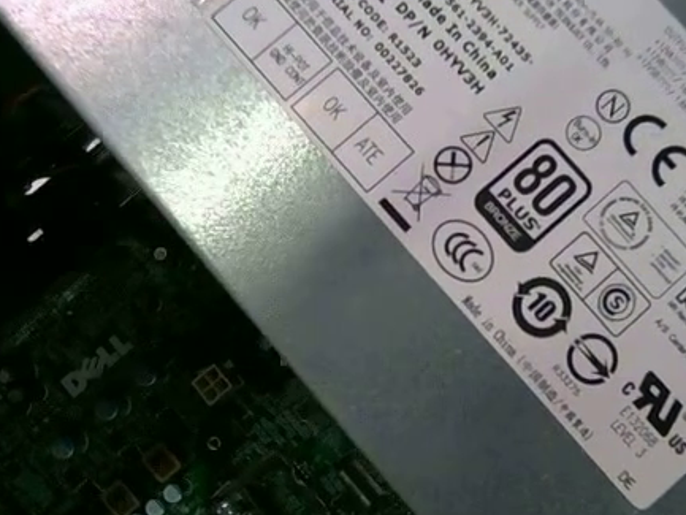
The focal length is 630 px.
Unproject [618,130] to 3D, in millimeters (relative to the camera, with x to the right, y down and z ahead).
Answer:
(33, -15, 73)

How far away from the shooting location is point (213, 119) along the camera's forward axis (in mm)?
78

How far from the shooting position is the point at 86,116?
79 millimetres

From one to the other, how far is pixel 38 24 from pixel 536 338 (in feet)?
0.230

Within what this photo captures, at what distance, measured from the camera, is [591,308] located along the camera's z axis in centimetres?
7.0

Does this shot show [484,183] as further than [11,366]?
No

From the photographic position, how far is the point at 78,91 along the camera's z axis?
0.080m

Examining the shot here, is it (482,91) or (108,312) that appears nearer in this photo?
(482,91)

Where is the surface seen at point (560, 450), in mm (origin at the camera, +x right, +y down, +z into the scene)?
(25, 22, 68)

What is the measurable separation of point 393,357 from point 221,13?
0.046 metres

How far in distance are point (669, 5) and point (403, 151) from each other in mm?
37

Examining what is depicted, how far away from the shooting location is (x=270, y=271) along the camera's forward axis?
0.075 m

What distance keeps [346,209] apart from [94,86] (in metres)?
0.034

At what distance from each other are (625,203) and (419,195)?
24 millimetres

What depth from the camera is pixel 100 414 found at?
0.218 m

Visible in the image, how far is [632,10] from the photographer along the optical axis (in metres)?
0.074

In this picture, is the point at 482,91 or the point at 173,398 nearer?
the point at 482,91

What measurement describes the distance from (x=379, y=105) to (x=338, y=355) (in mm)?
30

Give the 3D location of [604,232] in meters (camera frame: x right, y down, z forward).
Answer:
(0.031, -0.003, 0.071)

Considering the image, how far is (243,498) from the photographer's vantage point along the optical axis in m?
0.209

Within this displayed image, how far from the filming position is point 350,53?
0.252 ft
